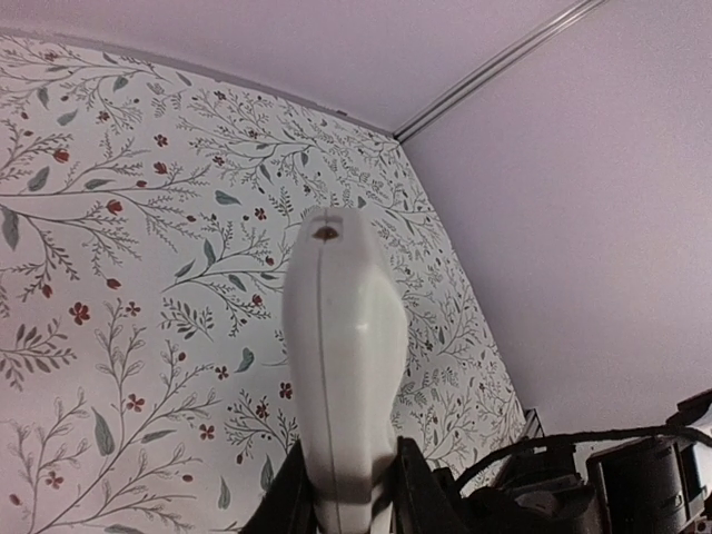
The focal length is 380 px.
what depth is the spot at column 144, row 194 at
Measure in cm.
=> ~32.0 cm.
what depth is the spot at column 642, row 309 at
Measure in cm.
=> ~61.4 cm.
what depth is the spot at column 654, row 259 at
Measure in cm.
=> ~59.5 cm.
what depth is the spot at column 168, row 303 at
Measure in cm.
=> ~29.5 cm.
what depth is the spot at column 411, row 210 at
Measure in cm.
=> ~72.8 cm.
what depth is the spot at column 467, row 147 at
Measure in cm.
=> ~83.0 cm.
